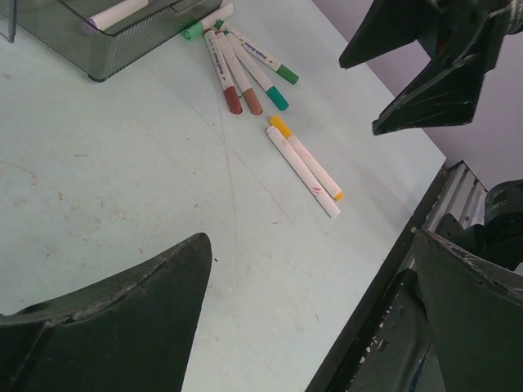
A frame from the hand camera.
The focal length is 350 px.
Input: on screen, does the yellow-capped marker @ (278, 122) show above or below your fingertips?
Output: Above.
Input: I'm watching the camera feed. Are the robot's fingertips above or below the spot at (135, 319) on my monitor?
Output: Above.
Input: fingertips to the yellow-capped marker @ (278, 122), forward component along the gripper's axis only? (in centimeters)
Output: Approximately 23.9 cm.
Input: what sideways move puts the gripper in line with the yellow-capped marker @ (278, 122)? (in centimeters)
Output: Left 3.9 cm.
